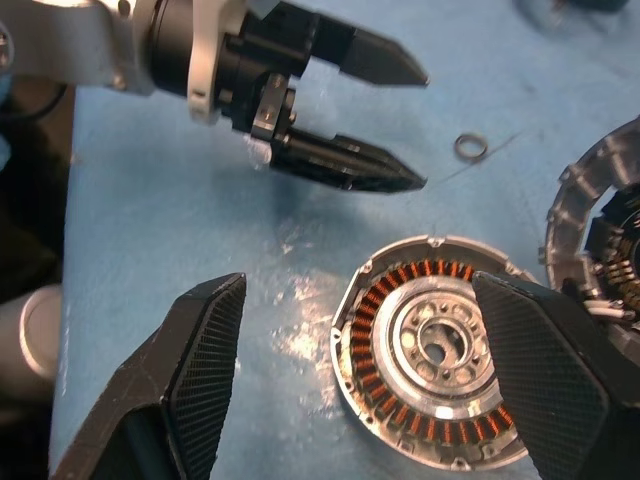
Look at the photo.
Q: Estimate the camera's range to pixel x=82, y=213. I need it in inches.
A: about 9.2 in
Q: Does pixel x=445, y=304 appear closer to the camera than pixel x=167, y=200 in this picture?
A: yes
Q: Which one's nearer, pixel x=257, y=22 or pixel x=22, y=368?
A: pixel x=257, y=22
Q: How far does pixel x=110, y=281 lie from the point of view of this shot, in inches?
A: about 8.3 in
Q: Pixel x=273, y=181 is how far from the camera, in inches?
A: about 9.5 in
